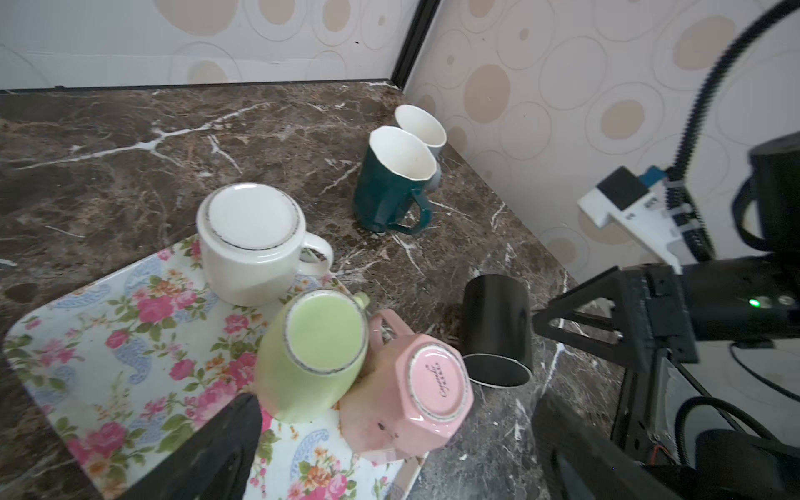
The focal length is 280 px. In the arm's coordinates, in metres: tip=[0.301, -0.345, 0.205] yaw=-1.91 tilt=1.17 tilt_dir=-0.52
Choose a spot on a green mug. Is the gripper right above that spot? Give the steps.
Green mug: pixel (312, 346)
Going straight down, the gripper lands at: (308, 453)
Error right in the picture ≈ -0.023 m
Error up in the picture ≈ 0.046 m
Picture right, in the arm's axes = (cos(yaw), sin(yaw)) = (cos(-1.91), sin(-1.91)) = (-0.333, -0.943)
Picture up, in the arm's axes = (-sin(yaw), cos(yaw)) = (0.943, -0.333)
Move = error right × picture right + error up × picture up = -0.023 × (-0.333, -0.943) + 0.046 × (0.943, -0.333) = (0.051, 0.006) m
Target = tip + move = (0.301, -0.345) + (0.051, 0.006) = (0.352, -0.339) m
Distance to move = √(0.051² + 0.006²) = 0.051 m
Lined up (within 0.02 m)? 0.051 ≥ 0.02, so no
